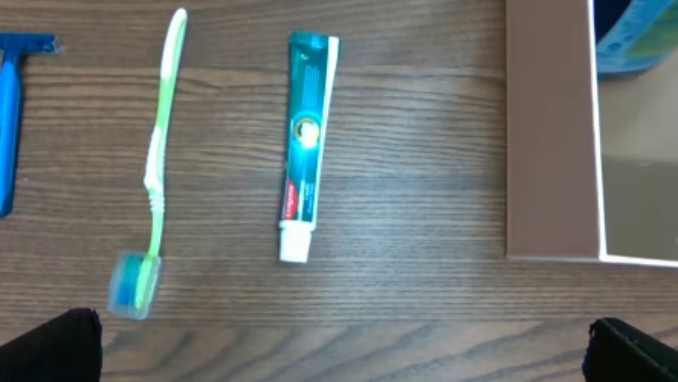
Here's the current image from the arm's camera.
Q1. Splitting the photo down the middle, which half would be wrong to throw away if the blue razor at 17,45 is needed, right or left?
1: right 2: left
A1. 2: left

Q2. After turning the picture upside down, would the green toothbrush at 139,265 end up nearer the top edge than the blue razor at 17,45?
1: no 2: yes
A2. 2: yes

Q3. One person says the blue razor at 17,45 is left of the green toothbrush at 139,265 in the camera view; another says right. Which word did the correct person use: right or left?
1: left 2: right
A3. 1: left

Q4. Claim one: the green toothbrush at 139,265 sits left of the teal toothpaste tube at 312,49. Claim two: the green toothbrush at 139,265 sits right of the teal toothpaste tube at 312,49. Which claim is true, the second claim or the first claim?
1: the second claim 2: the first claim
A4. 2: the first claim

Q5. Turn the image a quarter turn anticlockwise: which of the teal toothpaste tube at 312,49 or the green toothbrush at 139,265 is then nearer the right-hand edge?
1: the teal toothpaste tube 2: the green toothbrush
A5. 2: the green toothbrush

